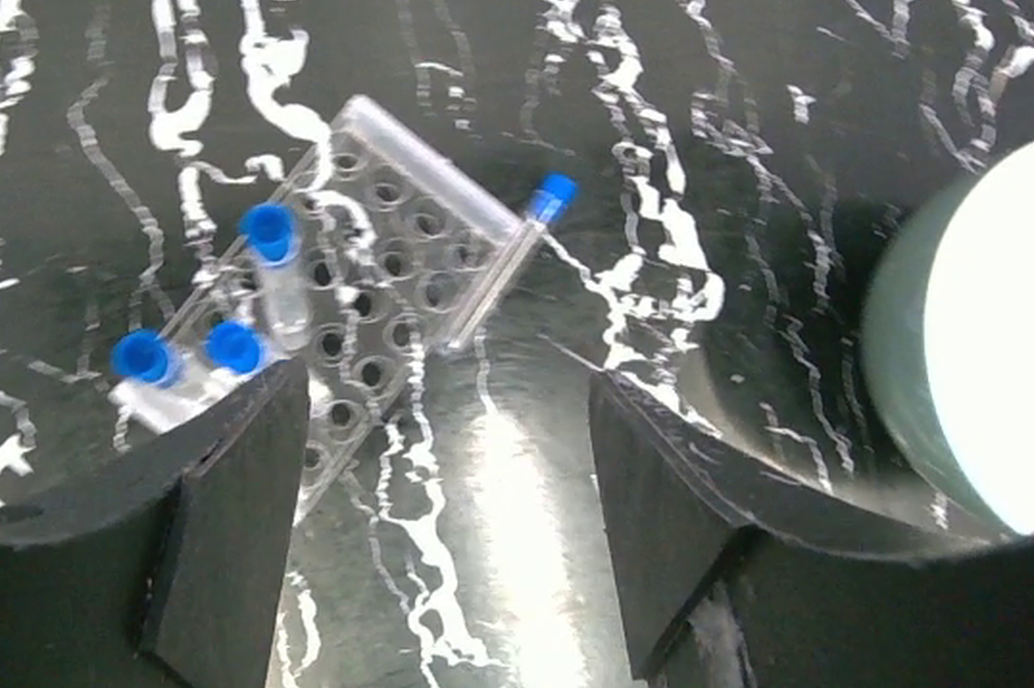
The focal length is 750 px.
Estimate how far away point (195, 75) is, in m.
0.29
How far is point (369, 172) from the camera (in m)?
0.30
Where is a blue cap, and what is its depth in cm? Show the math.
Position in the image: (270, 225)
Opposite edges: (256, 207), (289, 254)
Size in pixels = sqrt((289 - 256)**2 + (254 - 207)**2) = 57 px
Actual size ~ 1.6 cm
Distance = focal length * actual size / size in pixels = 750 * 1.6 / 57 = 21.1 cm
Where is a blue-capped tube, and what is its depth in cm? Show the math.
Position in the image: (556, 195)
Opposite edges: (445, 352), (567, 176)
Size in pixels = sqrt((567 - 445)**2 + (352 - 176)**2) = 214 px
Actual size ~ 8.5 cm
Distance = focal length * actual size / size in pixels = 750 * 8.5 / 214 = 29.8 cm
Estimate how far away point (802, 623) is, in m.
0.06
